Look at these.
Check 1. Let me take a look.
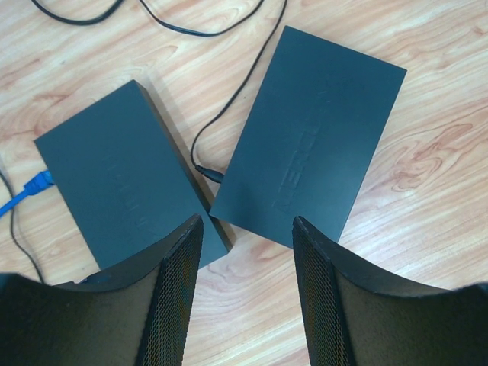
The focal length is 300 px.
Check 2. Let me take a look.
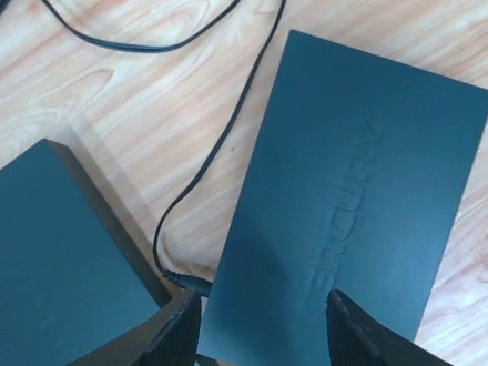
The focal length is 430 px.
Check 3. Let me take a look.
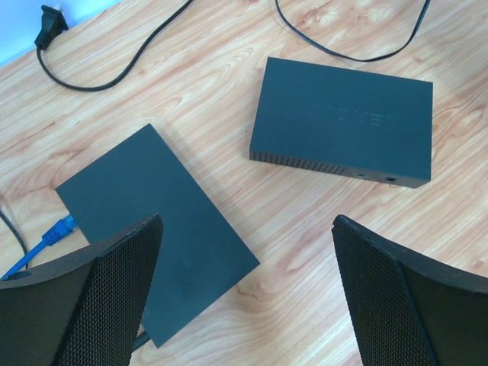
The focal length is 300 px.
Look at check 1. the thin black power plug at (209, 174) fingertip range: 10.0 centimeters
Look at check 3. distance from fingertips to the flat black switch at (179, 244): 10.8 centimeters
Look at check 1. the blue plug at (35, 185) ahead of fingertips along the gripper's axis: 8.0 centimeters
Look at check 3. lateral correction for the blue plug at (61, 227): Left 15.9 centimeters
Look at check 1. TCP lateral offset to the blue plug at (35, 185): Left 18.2 centimeters
